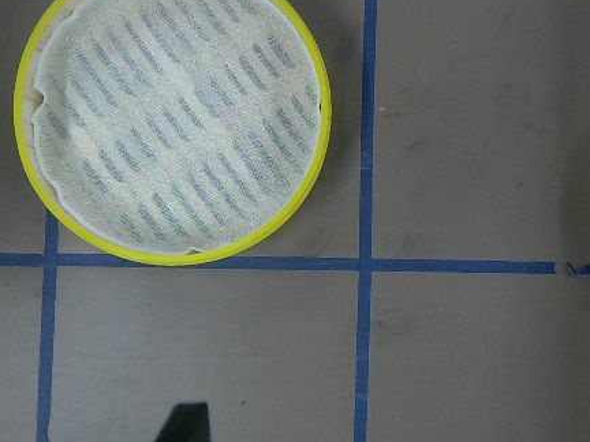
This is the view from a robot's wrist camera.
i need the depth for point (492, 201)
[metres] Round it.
0.50 metres

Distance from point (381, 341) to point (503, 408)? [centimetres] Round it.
11 centimetres

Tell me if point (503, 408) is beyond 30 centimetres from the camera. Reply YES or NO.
YES

